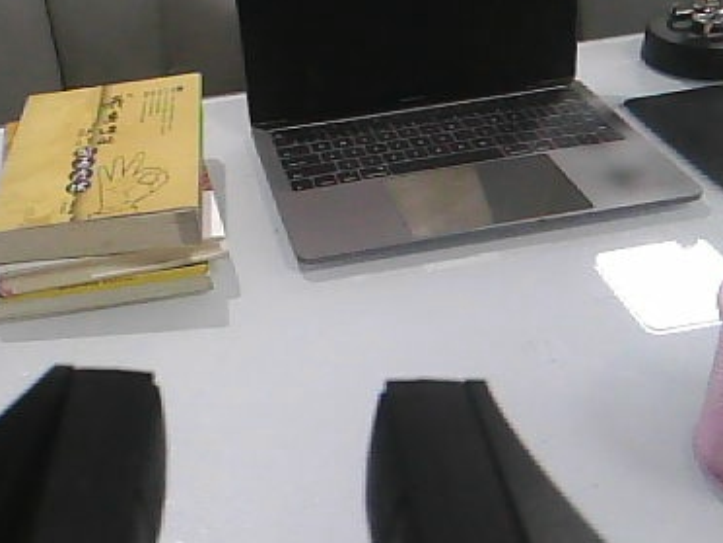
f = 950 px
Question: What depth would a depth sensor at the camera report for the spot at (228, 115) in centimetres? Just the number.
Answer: 86.5

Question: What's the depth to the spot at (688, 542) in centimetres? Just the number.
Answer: 48.3

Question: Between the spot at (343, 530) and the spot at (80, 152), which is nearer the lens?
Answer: spot at (343, 530)

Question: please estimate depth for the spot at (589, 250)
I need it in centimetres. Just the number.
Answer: 68.0

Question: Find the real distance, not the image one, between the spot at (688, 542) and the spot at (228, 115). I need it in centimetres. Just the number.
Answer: 54.4

